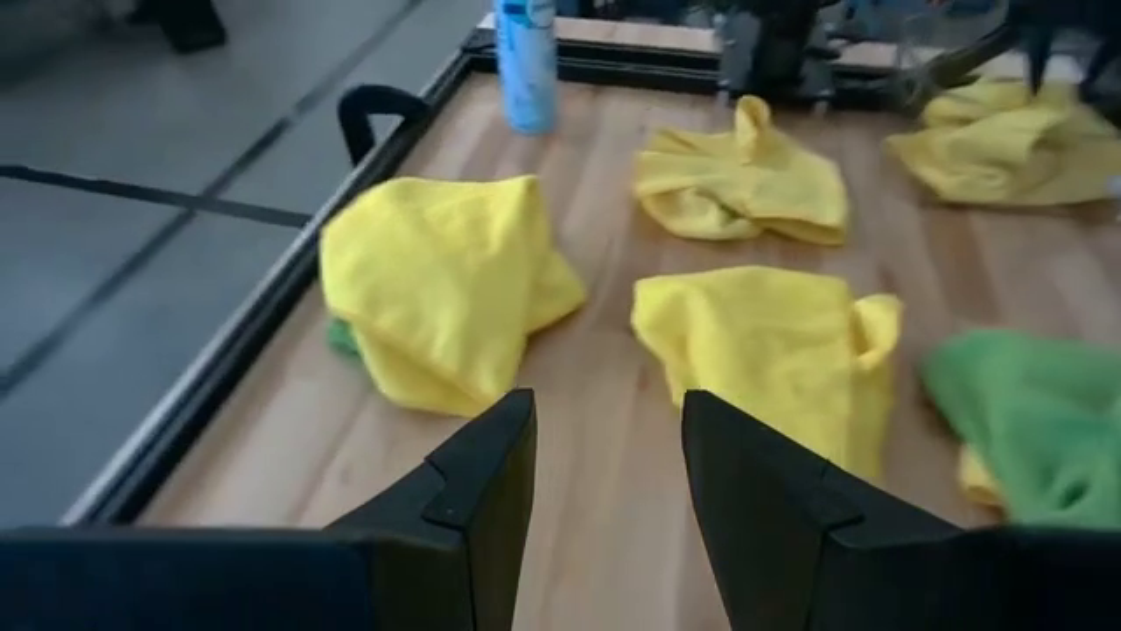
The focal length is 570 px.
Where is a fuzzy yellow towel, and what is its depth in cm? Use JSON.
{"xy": [761, 333], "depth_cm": 35.0}
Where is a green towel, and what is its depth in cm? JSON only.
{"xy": [1025, 391], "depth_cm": 33.2}
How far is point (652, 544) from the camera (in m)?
0.325
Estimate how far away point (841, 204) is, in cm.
49.6
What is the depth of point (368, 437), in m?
0.374
